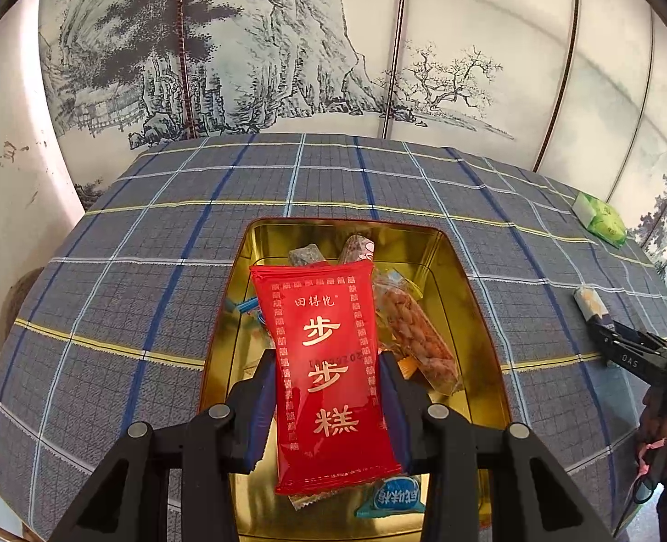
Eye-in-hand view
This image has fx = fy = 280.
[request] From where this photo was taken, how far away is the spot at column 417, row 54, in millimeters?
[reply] Around 509 millimeters
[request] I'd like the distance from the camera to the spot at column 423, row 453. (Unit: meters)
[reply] Around 0.061 meters
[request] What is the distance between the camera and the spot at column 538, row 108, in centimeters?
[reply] Around 54.3 centimeters
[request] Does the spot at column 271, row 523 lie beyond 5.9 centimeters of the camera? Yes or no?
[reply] Yes
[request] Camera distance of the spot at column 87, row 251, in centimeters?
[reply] Around 26.7 centimeters
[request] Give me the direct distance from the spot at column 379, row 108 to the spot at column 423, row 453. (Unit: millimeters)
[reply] Around 728 millimeters
